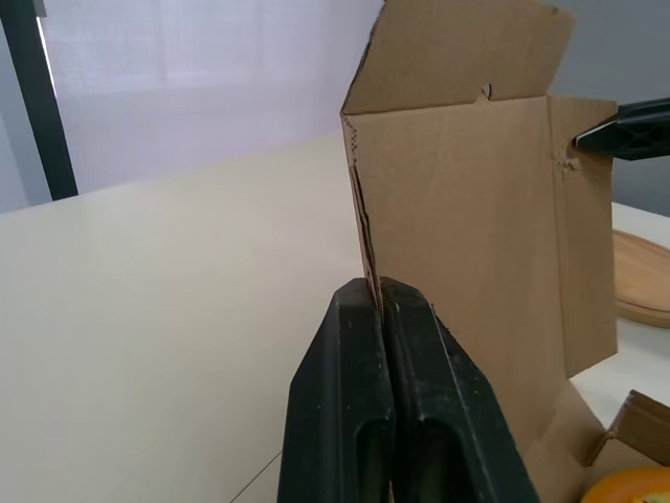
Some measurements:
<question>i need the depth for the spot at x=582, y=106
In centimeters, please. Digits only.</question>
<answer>21.8</answer>
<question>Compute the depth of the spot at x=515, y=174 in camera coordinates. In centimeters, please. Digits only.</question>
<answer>17.6</answer>
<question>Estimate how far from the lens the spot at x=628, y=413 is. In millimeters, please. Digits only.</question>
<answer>229</answer>
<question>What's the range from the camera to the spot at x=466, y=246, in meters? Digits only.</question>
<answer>0.141</answer>
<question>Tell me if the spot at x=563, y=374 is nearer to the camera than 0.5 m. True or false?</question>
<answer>True</answer>
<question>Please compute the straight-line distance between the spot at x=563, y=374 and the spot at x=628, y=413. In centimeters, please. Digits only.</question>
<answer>3.7</answer>
